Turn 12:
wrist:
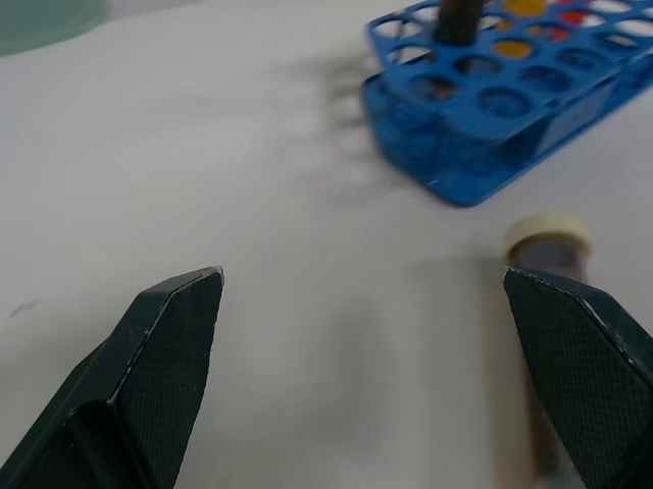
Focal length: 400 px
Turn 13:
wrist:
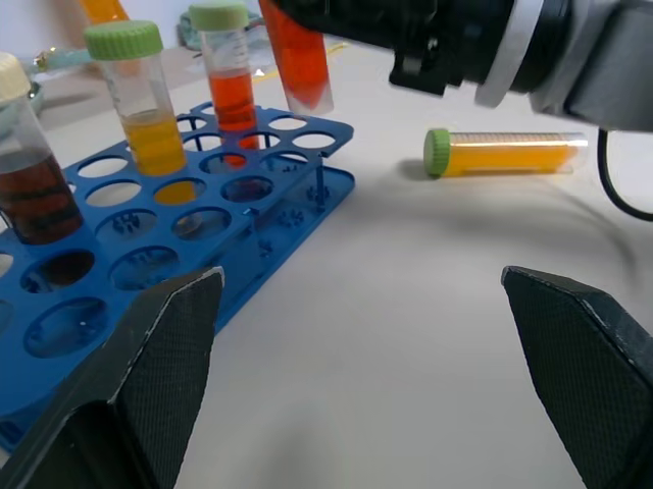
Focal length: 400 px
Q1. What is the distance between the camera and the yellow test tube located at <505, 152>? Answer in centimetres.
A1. 30.0 cm.

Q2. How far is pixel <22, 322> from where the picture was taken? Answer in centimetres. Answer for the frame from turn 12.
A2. 17.0 cm.

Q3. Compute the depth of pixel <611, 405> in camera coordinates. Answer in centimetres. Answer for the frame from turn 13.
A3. 6.4 cm.

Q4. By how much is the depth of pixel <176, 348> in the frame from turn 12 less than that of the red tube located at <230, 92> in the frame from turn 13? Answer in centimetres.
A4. 20.0 cm.

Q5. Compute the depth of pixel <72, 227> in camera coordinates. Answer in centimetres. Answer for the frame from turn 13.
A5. 19.4 cm.

